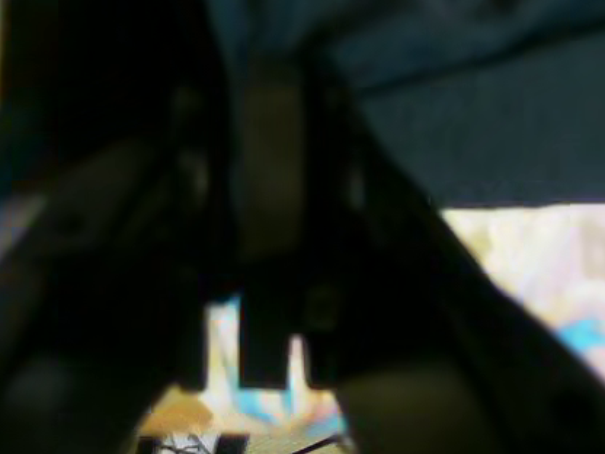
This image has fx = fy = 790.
Give me the range from the camera to pixel (157, 172). Answer in a sentence. The depth of pixel (157, 172) is 9.0 centimetres.
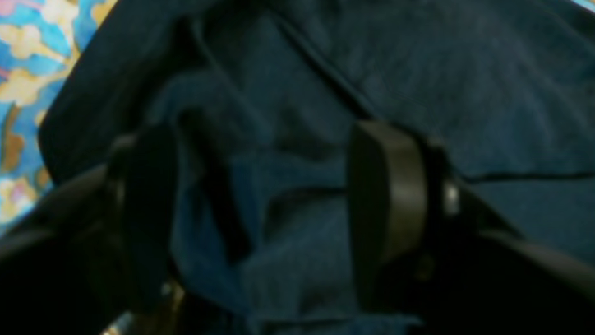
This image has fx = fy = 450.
Give me the range from the camera to pixel (312, 172). Answer in a sentence. The depth of pixel (312, 172) is 18.5 centimetres.
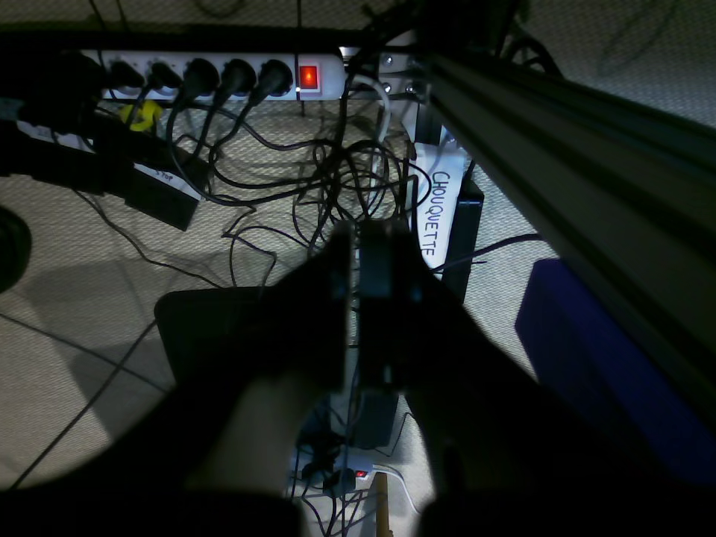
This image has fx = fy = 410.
Give me the range from the camera to pixel (663, 91). Answer in a sentence. The depth of pixel (663, 91) is 55.7 centimetres.
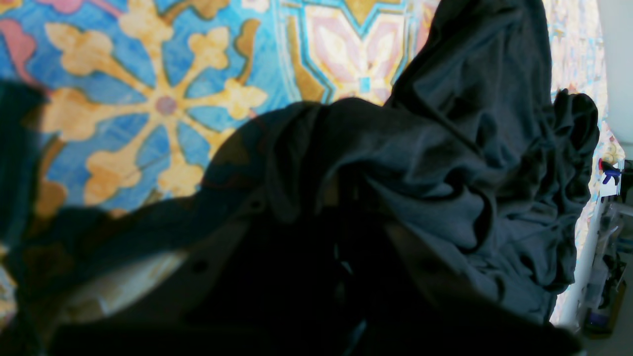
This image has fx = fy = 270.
Give me the range from the camera to pixel (41, 241). Answer in a sentence. The depth of pixel (41, 241) is 6.6 centimetres.
